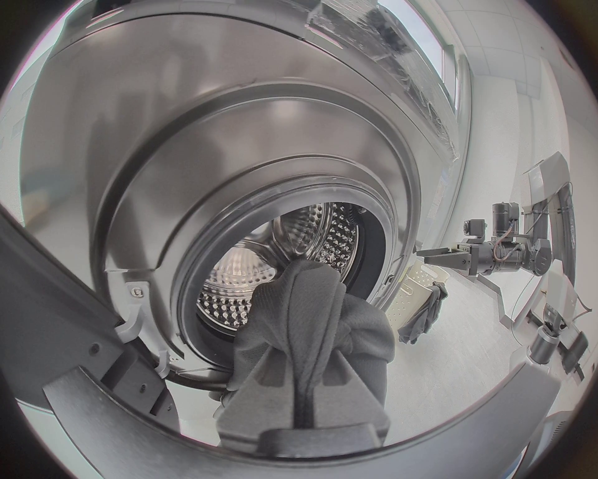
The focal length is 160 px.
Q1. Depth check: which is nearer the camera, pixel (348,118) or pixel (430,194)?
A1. Pixel (348,118)

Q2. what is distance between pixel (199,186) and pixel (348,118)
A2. ~12.3 cm

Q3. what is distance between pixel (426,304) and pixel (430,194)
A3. ~51.9 cm

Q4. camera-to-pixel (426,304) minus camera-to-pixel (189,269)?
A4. ~40.6 cm

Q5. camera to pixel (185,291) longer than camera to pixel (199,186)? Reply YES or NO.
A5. YES

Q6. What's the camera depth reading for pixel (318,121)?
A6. ~10.2 cm

